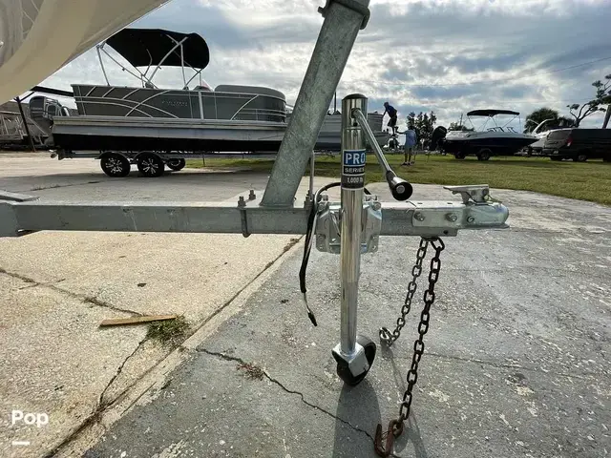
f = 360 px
Lengthwise, the wooden stick on ground comes in at around 0.40m.
Measured across, the wooden stick on ground comes to 0.03m.
The wooden stick on ground sits 1.88m from the camera.
